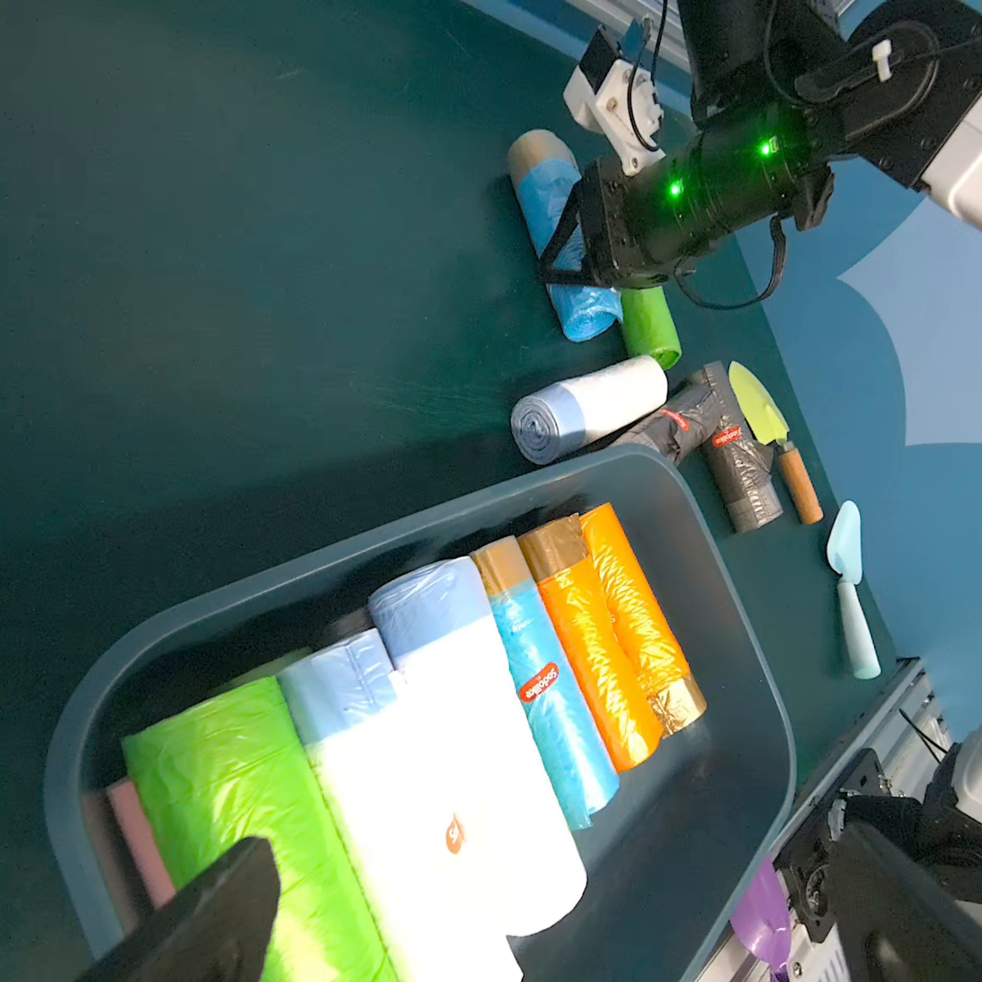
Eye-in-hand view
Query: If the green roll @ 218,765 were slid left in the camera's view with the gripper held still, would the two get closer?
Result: no
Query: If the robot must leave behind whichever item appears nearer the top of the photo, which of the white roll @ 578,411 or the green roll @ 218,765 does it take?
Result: the green roll
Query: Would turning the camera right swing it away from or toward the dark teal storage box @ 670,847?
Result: toward
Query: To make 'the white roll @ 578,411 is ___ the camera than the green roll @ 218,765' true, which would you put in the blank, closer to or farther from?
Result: farther from
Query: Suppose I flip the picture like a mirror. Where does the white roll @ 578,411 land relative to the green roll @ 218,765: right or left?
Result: left
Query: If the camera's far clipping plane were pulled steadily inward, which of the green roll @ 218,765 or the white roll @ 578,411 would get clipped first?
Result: the white roll
